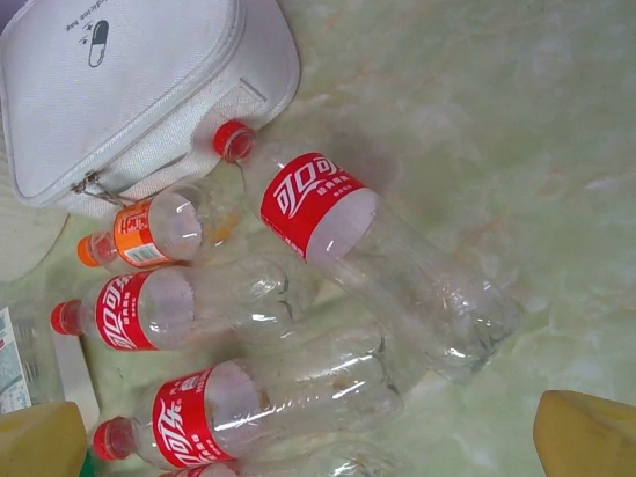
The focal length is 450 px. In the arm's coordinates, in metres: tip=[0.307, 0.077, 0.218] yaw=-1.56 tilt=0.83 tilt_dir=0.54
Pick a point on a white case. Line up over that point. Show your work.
White case: at (125, 63)
Spot straight below the gripper: (468, 380)
Gap right in the picture ≈ -0.207 m
Gap up in the picture ≈ 0.234 m
Picture right, in the arm's axes = (cos(yaw), sin(yaw)) = (cos(-1.56), sin(-1.56)) = (0.011, -1.000)
Picture up, in the arm's axes = (-sin(yaw), cos(yaw)) = (1.000, 0.011)
Move = gap right × picture right + gap up × picture up = -0.207 × (0.011, -1.000) + 0.234 × (1.000, 0.011) = (0.232, 0.210) m
Goal = tip + move = (0.307, 0.077) + (0.232, 0.210) = (0.539, 0.287) m
Length of the move = √(0.232² + 0.210²) = 0.313 m
Lined up already (within 0.02 m)? 0.313 ≥ 0.02, so no
